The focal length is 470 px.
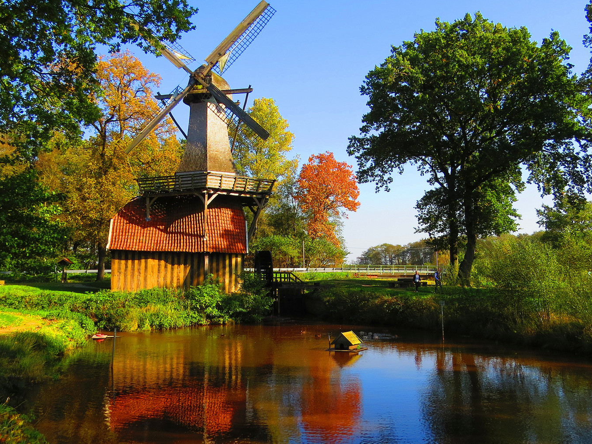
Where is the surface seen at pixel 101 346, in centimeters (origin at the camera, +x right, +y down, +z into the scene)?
(-765, 490, 1900)

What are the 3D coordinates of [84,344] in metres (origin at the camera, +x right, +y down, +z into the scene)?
(-8.38, 4.87, 19.19)

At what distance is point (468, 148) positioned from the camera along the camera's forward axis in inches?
1094

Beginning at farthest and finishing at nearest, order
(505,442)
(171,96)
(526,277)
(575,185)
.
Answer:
(171,96) → (575,185) → (526,277) → (505,442)

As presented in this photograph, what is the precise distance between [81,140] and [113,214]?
20.6 metres

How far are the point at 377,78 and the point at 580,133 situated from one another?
37.6ft

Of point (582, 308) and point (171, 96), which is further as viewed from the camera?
point (171, 96)

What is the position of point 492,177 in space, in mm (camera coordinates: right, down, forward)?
(11908, -2712, 28203)

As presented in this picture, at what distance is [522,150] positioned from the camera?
2409 centimetres

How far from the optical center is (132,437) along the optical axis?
369 inches

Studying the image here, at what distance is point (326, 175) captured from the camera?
4877 cm

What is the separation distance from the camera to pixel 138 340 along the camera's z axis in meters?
20.4

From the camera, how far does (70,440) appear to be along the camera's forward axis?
9113 millimetres

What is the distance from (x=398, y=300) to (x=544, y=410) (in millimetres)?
13846

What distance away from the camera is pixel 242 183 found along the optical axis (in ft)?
91.1

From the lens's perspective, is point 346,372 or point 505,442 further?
point 346,372

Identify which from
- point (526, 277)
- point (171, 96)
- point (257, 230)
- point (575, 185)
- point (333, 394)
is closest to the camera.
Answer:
point (333, 394)

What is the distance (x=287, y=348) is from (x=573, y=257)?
12869 millimetres

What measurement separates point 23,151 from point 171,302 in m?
14.7

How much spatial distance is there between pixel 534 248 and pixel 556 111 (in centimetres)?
970

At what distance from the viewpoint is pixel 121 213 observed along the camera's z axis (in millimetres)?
26654

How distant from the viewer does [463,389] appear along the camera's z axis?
40.5 feet

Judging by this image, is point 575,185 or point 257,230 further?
point 257,230
